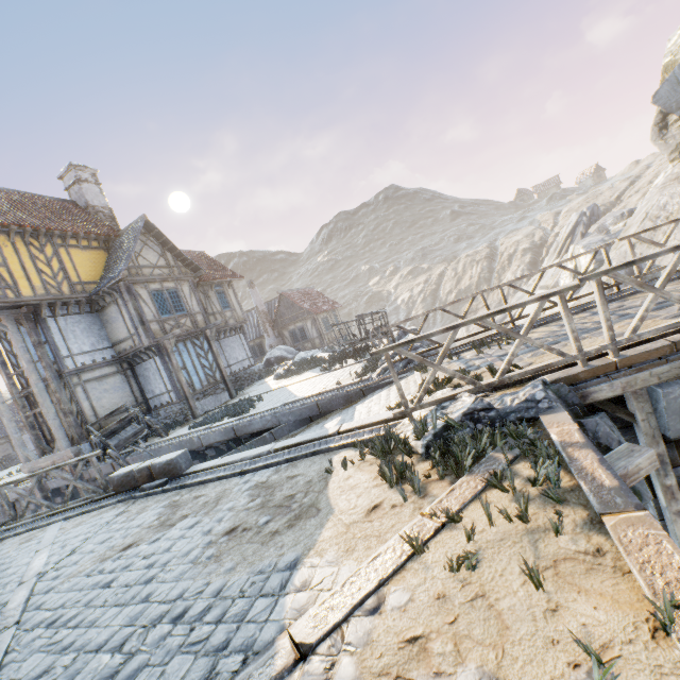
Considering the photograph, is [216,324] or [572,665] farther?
[216,324]

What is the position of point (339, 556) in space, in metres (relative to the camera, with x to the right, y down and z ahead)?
(0.00, 2.00, 3.14)

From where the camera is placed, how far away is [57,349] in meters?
14.1

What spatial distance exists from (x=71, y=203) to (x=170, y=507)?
19.5 meters

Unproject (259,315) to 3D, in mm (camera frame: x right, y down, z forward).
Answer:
(-7355, -2289, 31172)

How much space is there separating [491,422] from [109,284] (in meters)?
16.3

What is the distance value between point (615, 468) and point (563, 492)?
3.05 ft

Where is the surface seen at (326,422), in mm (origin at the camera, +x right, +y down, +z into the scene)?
(-352, 2182, 9008)

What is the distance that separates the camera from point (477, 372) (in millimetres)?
6512

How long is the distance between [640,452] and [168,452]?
502 inches

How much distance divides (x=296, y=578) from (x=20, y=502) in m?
19.8

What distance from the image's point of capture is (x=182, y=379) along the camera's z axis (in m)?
15.9

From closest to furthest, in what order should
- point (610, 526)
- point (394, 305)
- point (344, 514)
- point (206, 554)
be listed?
point (610, 526) < point (344, 514) < point (206, 554) < point (394, 305)

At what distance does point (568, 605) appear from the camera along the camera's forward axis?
6.54 ft

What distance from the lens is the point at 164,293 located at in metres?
16.9

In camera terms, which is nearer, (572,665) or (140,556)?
(572,665)

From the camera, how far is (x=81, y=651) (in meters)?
3.20

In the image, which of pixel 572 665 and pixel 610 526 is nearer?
pixel 572 665

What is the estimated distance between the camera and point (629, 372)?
458 cm

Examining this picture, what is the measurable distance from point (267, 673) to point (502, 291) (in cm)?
868

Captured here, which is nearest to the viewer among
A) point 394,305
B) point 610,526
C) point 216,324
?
point 610,526

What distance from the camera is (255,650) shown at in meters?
2.49

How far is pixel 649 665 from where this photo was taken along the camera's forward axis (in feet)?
5.26
